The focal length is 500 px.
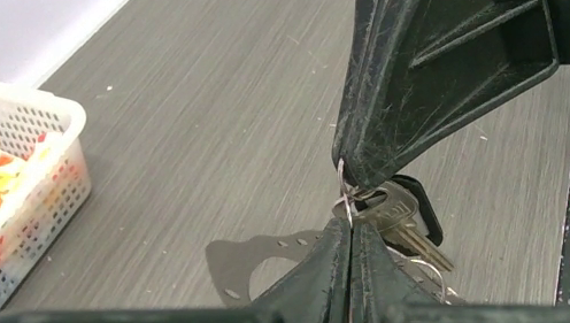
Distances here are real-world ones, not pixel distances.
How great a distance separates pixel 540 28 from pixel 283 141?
452 millimetres

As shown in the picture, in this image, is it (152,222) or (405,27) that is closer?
(405,27)

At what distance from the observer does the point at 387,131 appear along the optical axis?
13.6 centimetres

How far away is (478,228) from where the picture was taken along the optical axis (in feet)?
1.527

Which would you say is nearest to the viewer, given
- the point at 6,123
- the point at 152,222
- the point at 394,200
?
the point at 394,200

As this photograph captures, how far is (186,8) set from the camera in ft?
2.692

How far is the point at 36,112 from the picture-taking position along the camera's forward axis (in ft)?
1.850

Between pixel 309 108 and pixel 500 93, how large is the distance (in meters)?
0.474

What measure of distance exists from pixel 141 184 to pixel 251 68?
0.708 ft

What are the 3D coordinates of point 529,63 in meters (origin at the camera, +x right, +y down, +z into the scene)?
(0.080, -0.032, 0.154)

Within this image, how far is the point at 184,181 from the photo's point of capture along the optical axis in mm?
583

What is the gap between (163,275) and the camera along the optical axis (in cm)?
50.8

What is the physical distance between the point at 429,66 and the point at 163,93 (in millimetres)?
588

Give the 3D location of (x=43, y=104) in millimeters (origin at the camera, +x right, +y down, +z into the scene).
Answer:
(-247, -59, 555)

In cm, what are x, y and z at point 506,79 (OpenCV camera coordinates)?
(7.2, -2.7, 15.3)

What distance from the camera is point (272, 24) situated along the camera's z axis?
2.456ft

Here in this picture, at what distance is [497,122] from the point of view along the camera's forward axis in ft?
1.792

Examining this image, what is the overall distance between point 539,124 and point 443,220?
6.81 inches

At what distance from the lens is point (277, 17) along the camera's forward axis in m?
0.759

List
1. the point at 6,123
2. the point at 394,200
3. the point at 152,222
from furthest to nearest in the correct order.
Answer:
the point at 6,123, the point at 152,222, the point at 394,200

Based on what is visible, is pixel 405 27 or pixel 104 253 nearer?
pixel 405 27

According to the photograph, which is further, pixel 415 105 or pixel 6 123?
pixel 6 123

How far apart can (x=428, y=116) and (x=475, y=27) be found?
0.031 meters
